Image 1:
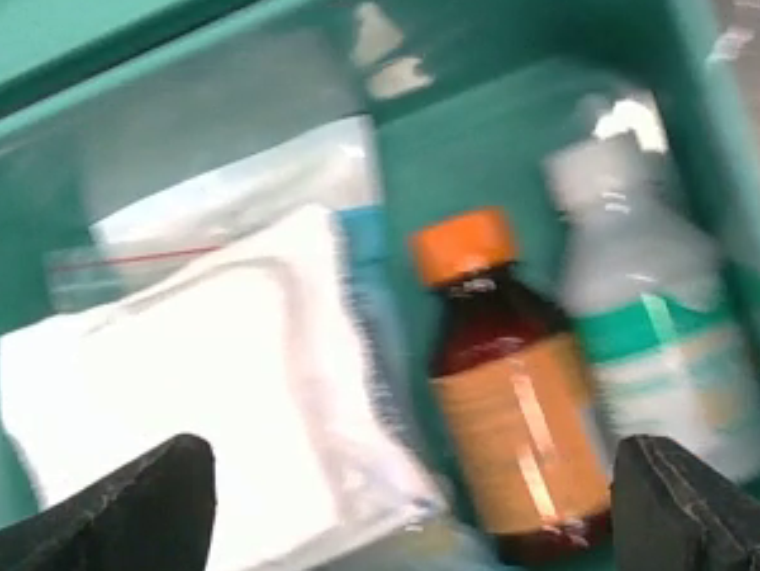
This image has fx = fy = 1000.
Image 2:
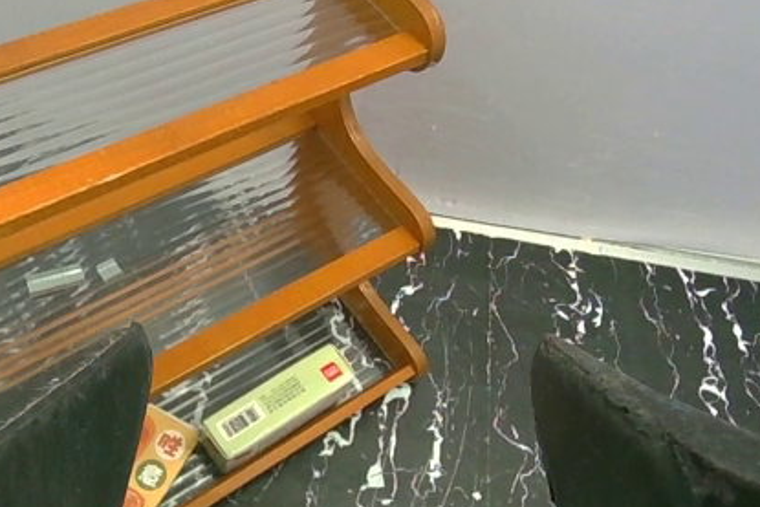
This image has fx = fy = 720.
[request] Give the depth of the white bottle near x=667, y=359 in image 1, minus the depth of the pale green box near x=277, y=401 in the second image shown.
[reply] -250 millimetres.
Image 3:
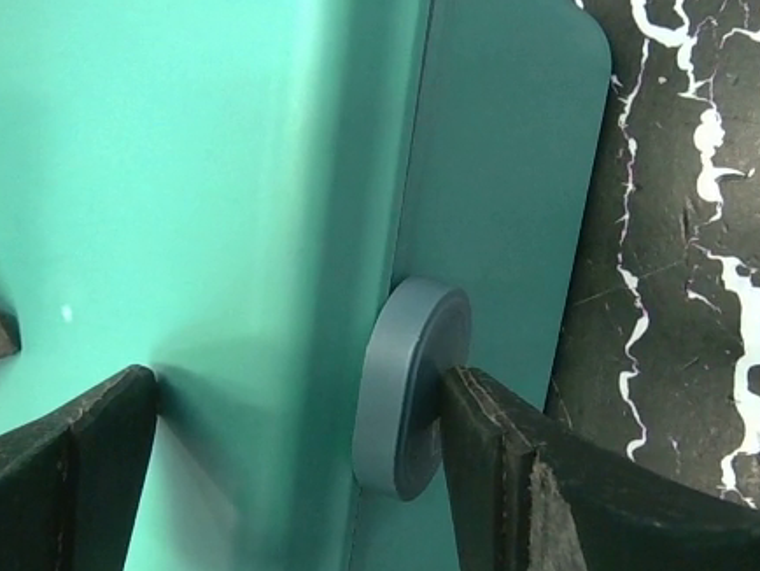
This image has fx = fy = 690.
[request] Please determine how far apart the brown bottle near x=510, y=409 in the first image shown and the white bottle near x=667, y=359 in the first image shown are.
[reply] 44 millimetres.
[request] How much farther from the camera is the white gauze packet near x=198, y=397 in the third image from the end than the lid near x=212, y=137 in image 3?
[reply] 133 millimetres.
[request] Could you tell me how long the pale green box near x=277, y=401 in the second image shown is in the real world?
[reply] 118 millimetres.
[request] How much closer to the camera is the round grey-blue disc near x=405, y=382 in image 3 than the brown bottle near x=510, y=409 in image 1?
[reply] 143 millimetres.
